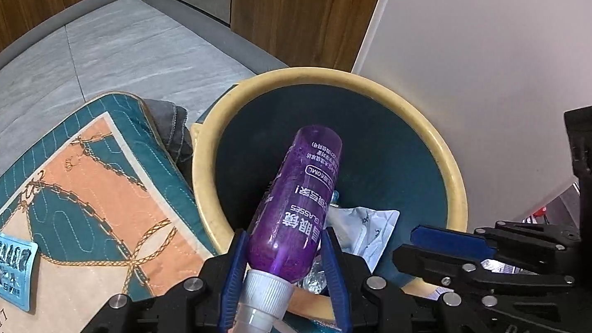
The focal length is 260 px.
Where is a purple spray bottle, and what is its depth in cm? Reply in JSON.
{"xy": [289, 220], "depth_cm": 10.8}
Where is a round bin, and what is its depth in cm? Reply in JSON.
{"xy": [397, 163], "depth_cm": 30.0}
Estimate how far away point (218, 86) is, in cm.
62.2
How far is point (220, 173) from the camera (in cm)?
20.5
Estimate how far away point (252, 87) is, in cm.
24.0
